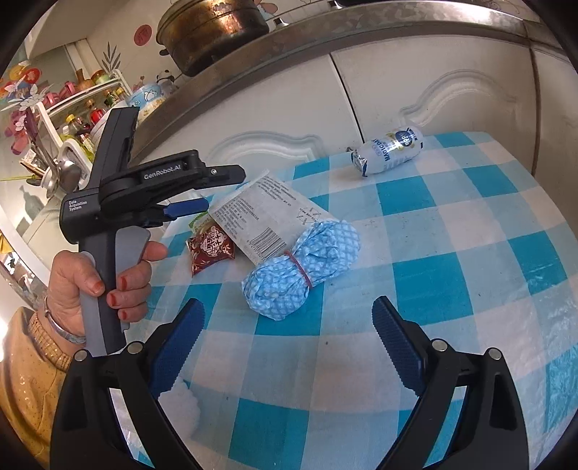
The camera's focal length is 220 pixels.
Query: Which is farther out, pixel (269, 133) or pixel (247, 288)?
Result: pixel (269, 133)
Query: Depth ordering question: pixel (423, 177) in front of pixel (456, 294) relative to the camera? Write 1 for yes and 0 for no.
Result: 0
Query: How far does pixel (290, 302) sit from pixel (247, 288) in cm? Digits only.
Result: 3.4
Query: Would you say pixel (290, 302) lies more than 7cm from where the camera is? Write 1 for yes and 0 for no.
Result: 1
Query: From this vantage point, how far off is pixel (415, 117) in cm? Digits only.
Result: 26.5
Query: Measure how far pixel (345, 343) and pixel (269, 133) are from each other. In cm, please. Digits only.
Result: 30.8
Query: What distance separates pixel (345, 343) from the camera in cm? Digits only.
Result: 13.8
